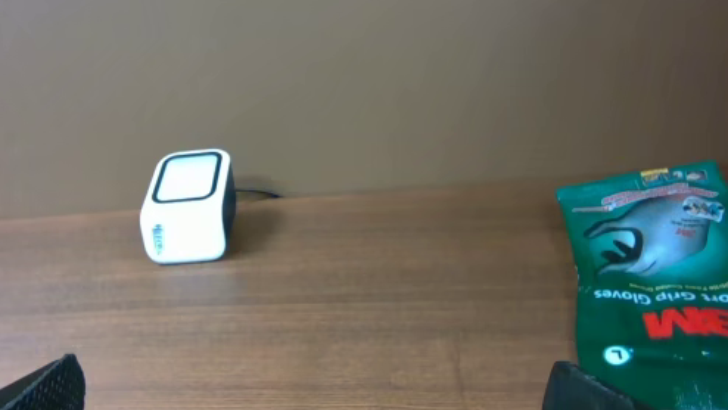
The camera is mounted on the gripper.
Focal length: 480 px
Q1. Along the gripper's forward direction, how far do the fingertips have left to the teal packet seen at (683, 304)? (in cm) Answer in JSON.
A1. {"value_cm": 21.4}

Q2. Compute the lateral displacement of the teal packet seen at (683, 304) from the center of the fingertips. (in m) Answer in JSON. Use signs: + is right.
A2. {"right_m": 0.267}

